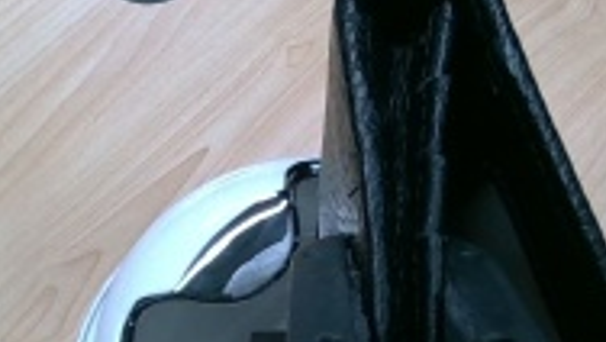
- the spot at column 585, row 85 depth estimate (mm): 371
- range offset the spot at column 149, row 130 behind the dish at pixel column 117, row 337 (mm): 157
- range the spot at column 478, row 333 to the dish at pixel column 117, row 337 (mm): 142
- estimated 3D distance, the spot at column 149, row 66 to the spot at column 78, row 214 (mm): 89
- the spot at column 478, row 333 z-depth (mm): 76
